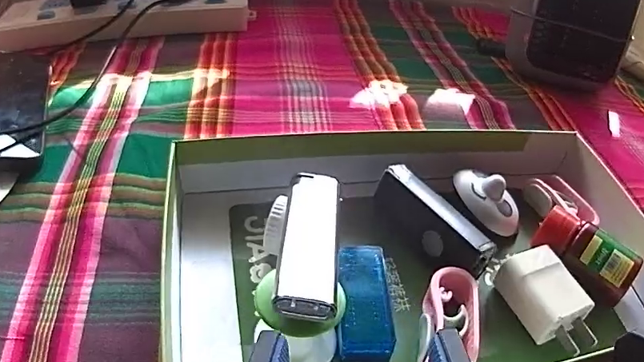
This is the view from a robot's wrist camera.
What's the real length of the black box, longest dimension?
A) 11.6 cm B) 6.8 cm
B
Figure out whether the power strip or the blue block is nearer the camera.
A) the power strip B) the blue block
B
What's nearer the camera in this picture, the green-rimmed box tray or the black box?
A) the green-rimmed box tray B) the black box
A
Find the distance between the small grey heater and the camera.
A) 174.1 cm B) 80.9 cm C) 37.6 cm D) 17.4 cm
C
Which of the silver lighter and the red bottle is the camera farther from?
A) the silver lighter B) the red bottle
B
